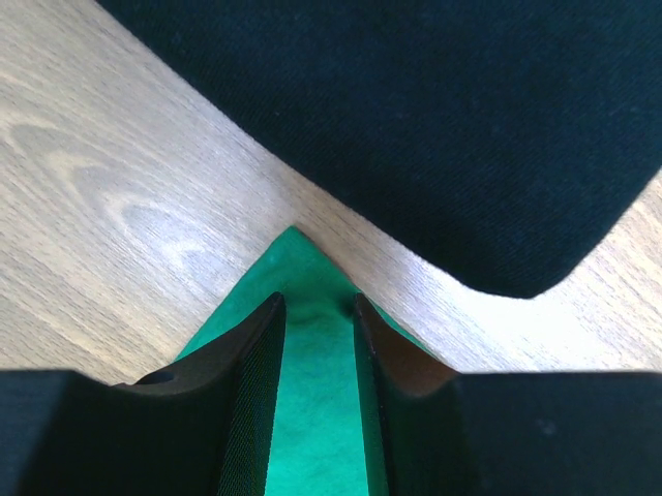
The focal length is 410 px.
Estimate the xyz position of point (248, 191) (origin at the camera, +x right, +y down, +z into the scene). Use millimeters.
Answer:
(-30, -22, 145)

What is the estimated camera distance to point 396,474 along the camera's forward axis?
6.5 cm

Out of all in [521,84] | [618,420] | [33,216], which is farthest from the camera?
[33,216]

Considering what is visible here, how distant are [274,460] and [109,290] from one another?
0.098 metres

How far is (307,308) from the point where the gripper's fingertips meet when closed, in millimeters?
7

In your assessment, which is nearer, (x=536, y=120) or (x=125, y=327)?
(x=536, y=120)

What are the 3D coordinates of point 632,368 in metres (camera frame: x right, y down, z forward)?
(0.122, 0.047, 0.164)

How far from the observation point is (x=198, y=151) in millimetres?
141

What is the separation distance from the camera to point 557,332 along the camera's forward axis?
0.524 feet

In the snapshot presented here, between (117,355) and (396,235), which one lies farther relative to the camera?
(117,355)

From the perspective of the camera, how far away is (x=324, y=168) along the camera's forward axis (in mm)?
64

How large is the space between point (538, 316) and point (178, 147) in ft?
0.489

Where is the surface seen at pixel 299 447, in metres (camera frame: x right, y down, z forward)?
(-0.015, 0.083, 0.171)

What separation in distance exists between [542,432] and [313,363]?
13.6 centimetres

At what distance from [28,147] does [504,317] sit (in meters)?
0.185

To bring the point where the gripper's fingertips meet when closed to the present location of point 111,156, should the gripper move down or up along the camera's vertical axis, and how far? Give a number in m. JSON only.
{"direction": "up", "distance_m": 0.053}

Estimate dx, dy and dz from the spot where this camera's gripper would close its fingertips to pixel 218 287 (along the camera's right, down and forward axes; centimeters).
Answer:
(-3.7, -0.6, 0.4)

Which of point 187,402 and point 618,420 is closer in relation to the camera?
point 618,420

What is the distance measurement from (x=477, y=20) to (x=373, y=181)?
25 millimetres

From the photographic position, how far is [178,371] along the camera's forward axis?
7.8cm

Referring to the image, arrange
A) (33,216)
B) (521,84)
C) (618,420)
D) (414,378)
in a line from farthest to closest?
(33,216) → (414,378) → (521,84) → (618,420)

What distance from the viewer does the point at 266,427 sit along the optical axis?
11.0 centimetres

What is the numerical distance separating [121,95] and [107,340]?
0.303 feet

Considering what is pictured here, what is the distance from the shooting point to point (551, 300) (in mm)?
156

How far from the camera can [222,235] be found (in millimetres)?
148

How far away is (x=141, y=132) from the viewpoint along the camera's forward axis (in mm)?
139

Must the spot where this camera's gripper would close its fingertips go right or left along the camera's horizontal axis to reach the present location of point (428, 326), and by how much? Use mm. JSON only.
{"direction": "right", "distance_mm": 43}
